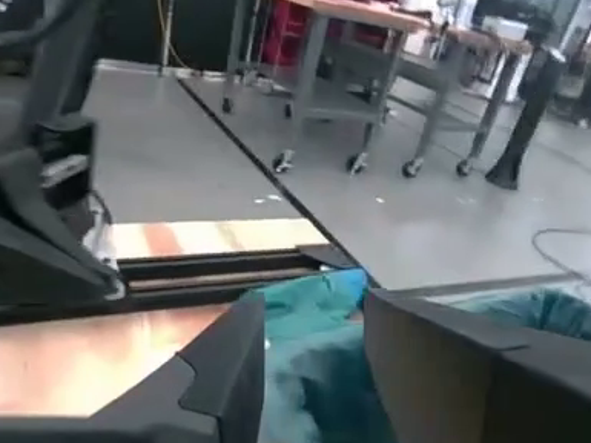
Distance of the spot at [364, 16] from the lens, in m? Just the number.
2.810
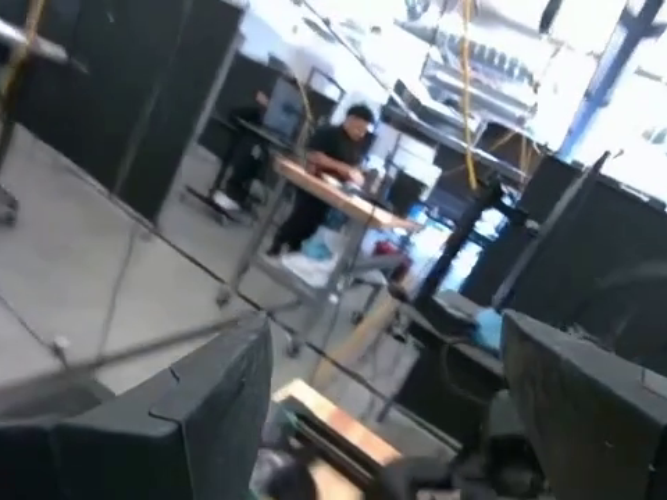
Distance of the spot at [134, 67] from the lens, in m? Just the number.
3.204
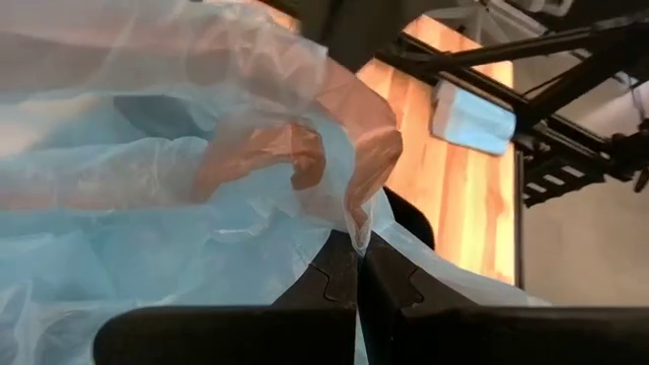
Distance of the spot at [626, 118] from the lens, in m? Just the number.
2.298
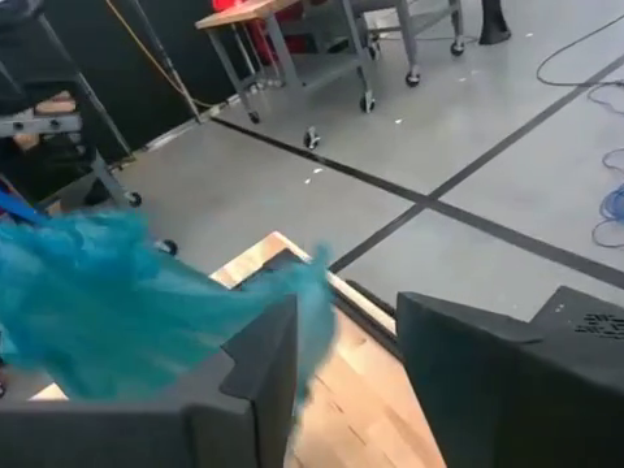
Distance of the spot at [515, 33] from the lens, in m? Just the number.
3.389
